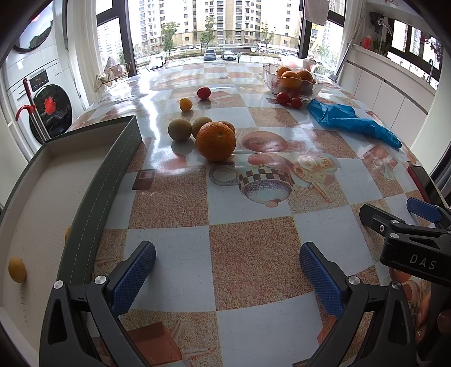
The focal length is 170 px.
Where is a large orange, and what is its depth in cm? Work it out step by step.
Location: (216, 140)
Endpoints: (196, 141), (236, 141)
Apparent size = 236 - 196 = 40 px
Actual size ~ 3.6 cm
Depth = focal length * actual size / apparent size = 170 * 3.6 / 40 = 15.3 cm
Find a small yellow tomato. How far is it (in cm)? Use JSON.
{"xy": [185, 104], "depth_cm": 22.9}
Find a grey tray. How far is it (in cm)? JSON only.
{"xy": [107, 181], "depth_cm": 12.8}
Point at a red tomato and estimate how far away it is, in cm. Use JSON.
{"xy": [203, 92], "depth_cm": 25.3}
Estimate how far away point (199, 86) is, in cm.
31.6
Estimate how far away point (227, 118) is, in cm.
22.1
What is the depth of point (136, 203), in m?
0.136
